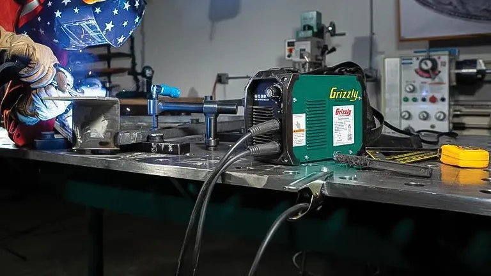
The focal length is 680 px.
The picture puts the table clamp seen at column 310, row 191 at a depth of 1.63 m.
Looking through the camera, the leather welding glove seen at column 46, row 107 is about 2.16 m away.
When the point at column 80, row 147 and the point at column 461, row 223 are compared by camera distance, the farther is the point at column 80, row 147.
